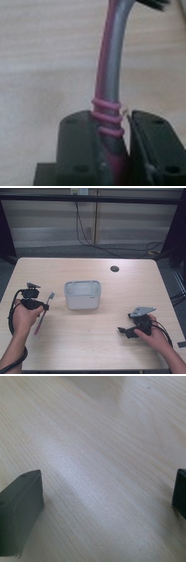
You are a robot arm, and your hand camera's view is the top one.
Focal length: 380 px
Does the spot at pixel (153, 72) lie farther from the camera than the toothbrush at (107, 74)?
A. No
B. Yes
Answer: B
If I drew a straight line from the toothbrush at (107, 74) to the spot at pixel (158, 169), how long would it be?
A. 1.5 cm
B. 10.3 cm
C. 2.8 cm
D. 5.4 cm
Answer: C
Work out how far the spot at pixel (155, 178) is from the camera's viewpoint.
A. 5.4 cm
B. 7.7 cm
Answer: B
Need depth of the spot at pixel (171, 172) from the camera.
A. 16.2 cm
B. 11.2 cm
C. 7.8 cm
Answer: C
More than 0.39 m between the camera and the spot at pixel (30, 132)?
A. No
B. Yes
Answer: A
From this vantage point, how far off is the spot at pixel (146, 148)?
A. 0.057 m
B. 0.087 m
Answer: B
